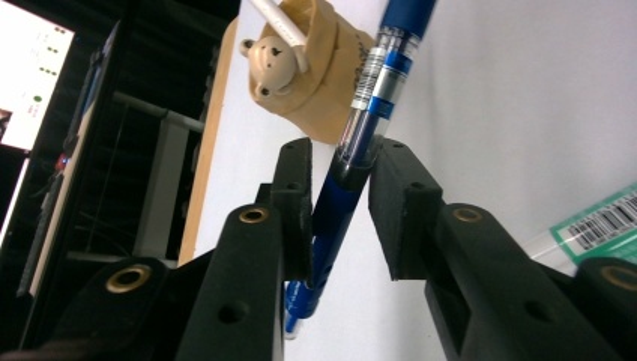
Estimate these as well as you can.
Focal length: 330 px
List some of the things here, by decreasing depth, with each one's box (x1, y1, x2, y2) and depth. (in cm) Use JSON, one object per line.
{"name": "white stick", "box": [251, 0, 306, 47], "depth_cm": 21.5}
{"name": "beige bear pen holder", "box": [242, 0, 373, 144], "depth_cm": 19.4}

